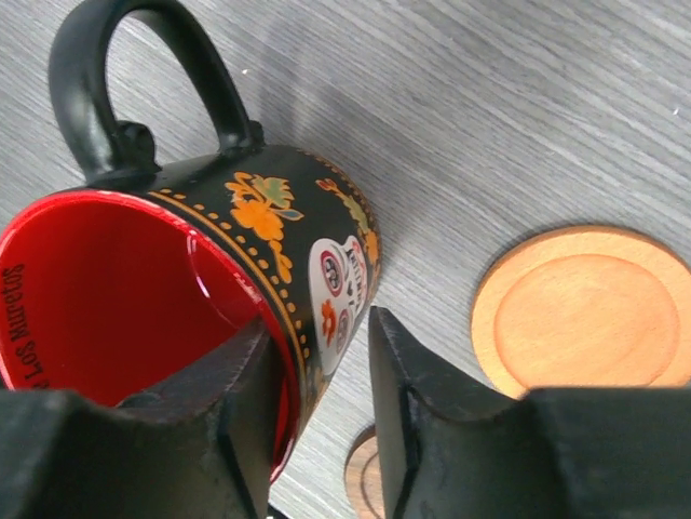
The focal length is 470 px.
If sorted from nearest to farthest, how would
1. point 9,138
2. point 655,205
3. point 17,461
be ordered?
point 17,461, point 655,205, point 9,138

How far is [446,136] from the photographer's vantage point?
0.192m

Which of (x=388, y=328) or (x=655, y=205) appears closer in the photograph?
(x=388, y=328)

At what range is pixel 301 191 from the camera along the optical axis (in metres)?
0.160

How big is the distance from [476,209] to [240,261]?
0.120m

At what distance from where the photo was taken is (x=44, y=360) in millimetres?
154

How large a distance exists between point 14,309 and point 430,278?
0.524ft

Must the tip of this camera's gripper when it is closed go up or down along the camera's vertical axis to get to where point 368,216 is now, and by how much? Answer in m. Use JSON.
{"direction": "up", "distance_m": 0.036}

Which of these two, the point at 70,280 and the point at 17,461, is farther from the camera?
the point at 70,280

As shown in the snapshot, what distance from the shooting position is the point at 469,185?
19.6 centimetres

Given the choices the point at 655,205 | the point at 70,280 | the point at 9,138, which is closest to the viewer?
the point at 70,280

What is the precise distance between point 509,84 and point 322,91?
0.075m

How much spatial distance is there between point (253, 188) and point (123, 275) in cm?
8.1

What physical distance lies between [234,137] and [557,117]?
0.124 m

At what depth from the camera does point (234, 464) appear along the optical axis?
0.208 feet

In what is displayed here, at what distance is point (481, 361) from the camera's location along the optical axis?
21.4cm

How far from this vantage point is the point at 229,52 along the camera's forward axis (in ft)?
0.672

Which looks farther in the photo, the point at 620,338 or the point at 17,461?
the point at 620,338

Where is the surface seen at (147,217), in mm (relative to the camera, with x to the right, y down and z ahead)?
(-78, -16, 180)

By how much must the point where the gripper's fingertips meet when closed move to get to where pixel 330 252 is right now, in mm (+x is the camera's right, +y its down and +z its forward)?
(2, -20, 2)

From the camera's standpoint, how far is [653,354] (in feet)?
0.632

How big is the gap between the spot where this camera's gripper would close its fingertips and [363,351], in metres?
0.094

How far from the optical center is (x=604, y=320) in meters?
0.194

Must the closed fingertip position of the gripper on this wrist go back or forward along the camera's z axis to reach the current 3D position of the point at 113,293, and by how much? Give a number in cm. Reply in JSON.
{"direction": "forward", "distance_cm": 3.2}

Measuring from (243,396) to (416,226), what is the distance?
146mm

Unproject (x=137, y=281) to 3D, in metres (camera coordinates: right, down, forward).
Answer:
(-0.087, 0.009, 0.192)

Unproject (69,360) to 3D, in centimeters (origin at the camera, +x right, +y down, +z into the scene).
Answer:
(-9.8, 3.6, 16.2)
